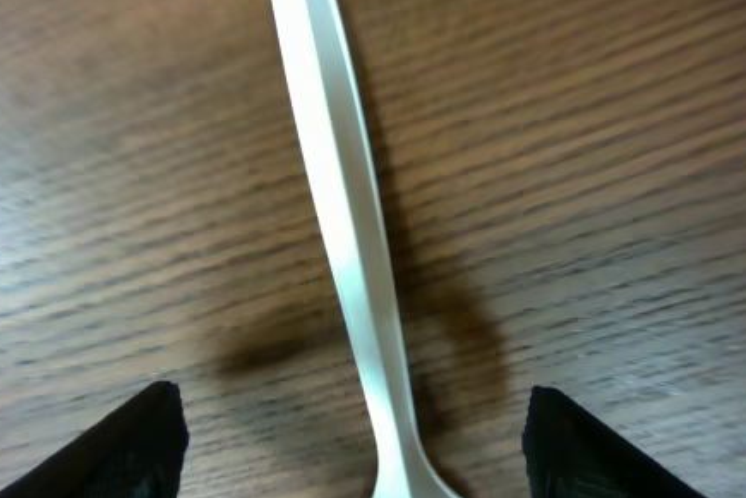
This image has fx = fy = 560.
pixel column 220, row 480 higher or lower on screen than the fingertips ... lower
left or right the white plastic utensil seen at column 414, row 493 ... right
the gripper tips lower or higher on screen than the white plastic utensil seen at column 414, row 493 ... higher
